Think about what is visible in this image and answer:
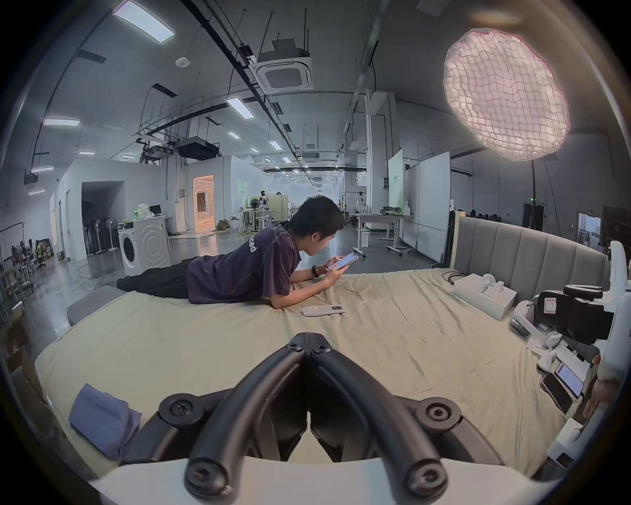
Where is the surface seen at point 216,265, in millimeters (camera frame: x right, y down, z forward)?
(-440, 54, 753)

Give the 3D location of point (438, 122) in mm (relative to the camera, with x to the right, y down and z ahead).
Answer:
(4658, -4967, 4904)

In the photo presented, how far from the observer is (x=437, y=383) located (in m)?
0.306

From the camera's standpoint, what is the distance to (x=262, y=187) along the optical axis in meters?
7.098

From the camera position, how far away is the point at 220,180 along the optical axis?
6.359 meters

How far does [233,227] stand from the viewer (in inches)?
251.04

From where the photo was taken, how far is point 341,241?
4.518 m

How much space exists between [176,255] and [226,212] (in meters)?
3.549

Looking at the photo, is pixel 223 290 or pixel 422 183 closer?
pixel 223 290

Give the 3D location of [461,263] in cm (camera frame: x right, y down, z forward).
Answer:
(93.7, 6.7, 96.6)

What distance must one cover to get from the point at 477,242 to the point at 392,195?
12.244ft

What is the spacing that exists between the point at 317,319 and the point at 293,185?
7.015 meters

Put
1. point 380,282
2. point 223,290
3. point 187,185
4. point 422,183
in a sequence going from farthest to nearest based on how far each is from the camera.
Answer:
point 187,185 > point 422,183 > point 380,282 > point 223,290

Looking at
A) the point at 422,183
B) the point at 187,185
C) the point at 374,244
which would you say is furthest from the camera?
the point at 187,185

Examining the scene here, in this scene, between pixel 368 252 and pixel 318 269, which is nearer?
pixel 318 269

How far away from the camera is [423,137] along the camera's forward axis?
5.263 metres

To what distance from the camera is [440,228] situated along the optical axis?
8.394 feet

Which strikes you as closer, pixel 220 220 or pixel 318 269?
pixel 318 269

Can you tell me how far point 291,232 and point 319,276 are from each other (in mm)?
324

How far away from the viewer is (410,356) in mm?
412

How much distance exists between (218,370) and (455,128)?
350.52 inches

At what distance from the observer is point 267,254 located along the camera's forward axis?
66.4 centimetres

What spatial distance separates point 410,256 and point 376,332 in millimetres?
3095
